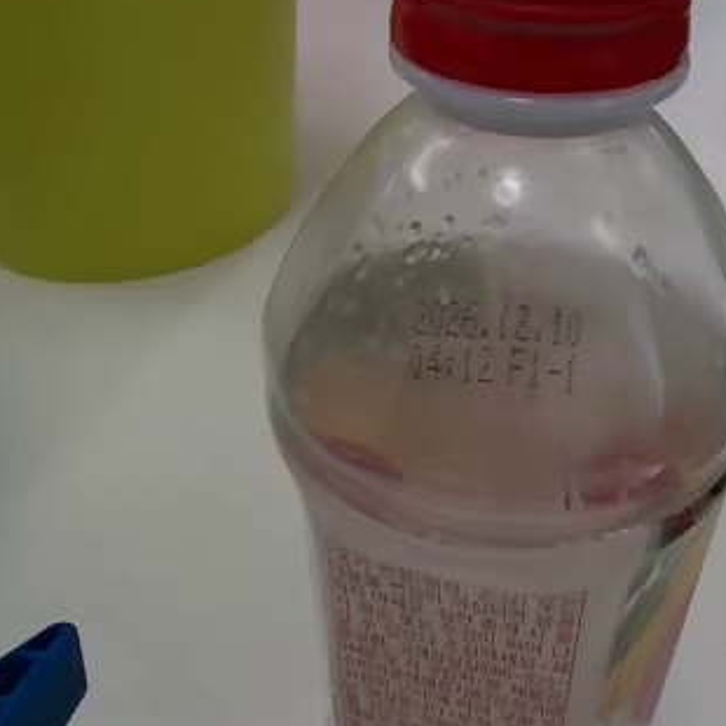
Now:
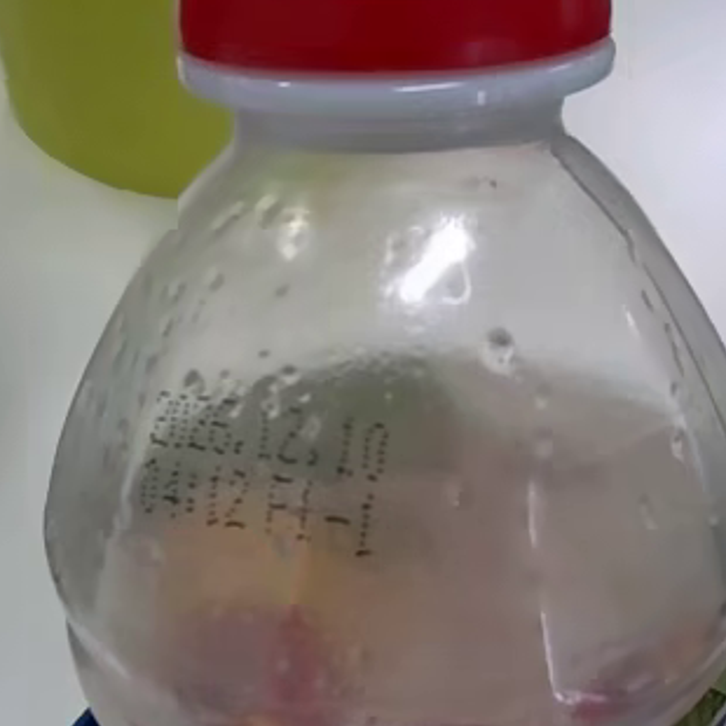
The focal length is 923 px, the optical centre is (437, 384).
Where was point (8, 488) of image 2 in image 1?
out of view
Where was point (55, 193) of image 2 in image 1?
[4, 303]
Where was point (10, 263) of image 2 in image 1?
out of view
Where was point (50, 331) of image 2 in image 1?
[5, 428]
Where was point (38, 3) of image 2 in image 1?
out of view
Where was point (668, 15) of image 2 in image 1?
hidden
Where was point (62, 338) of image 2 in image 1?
[17, 432]
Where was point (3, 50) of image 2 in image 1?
out of view
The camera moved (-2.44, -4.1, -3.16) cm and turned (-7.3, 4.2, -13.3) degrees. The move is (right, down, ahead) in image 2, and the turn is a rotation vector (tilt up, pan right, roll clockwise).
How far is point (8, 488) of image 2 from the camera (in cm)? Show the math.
In image 1: out of view, so can't triangulate
Estimated depth ≈ 28.1 cm
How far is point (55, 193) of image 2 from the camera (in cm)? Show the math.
In image 1: (4, 303)
Lens distortion: small
Corrected for the turn = (4, 303) rotated by (7.3, -4.2, 13.3) degrees = (-48, 65)
Parallax in y = 65 - 193 = -128 px
Pixels from centre = 65 - 384 = -319 px
Depth = (focal length × move down - pixels from centre × move ahead) / parallax = (923 × (-4.1) - (-319) × (-3.16)) / (-128) = (-3784.3 - 1008.04) / (-128) = -4792.34 / (-128) = 37.4 cm
